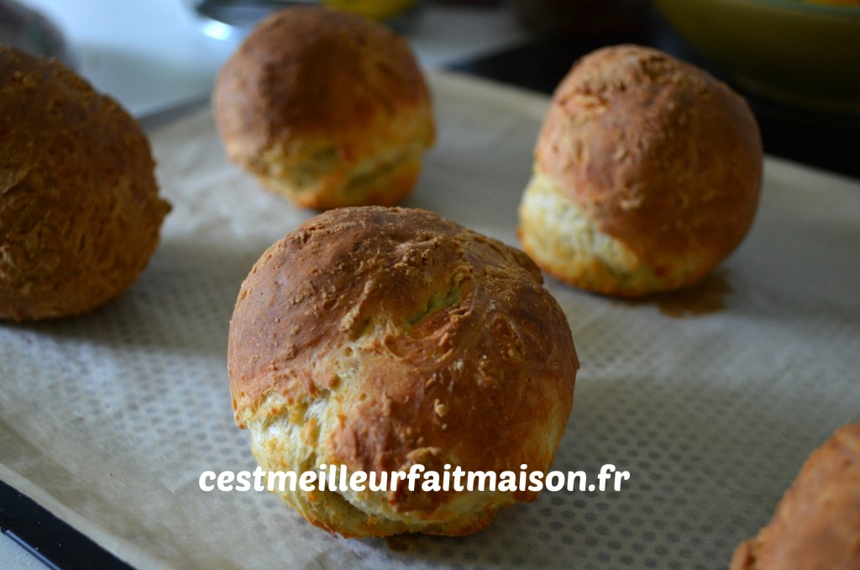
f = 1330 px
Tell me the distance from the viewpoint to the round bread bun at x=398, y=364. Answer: About 0.334 metres
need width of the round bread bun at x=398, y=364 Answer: About 0.090 metres
